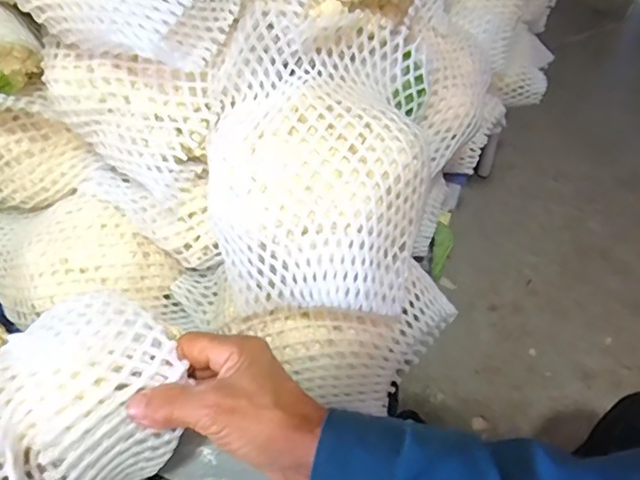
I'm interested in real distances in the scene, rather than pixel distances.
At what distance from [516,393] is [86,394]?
0.792 meters

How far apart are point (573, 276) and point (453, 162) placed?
22.03 inches

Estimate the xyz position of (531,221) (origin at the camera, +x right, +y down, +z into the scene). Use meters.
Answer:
(0.502, -0.043, 1.299)

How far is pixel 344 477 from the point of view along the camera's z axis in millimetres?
314

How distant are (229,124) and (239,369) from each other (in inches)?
8.30

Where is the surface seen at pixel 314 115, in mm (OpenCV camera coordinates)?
(-5, -99, 431)

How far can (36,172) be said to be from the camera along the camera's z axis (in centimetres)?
52.2

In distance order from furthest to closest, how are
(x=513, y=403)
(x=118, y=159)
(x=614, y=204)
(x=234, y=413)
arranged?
(x=614, y=204) → (x=513, y=403) → (x=118, y=159) → (x=234, y=413)

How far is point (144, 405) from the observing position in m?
0.335

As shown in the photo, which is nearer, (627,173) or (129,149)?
(129,149)

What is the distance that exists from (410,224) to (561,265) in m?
0.819

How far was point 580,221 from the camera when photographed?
1.251 m

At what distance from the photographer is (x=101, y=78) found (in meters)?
0.448

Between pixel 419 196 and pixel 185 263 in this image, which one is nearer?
pixel 419 196

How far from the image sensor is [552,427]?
0.905m

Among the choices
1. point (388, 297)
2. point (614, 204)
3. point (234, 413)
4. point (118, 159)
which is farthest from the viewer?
point (614, 204)

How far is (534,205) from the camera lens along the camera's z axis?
1.323 meters

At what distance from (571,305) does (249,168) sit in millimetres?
871

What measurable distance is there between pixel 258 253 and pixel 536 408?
0.698m

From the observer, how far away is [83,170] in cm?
54.1

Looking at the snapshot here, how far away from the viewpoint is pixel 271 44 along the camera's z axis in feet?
1.473

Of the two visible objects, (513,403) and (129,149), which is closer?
(129,149)

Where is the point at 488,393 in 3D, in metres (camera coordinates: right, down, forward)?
(0.291, 0.266, 0.944)
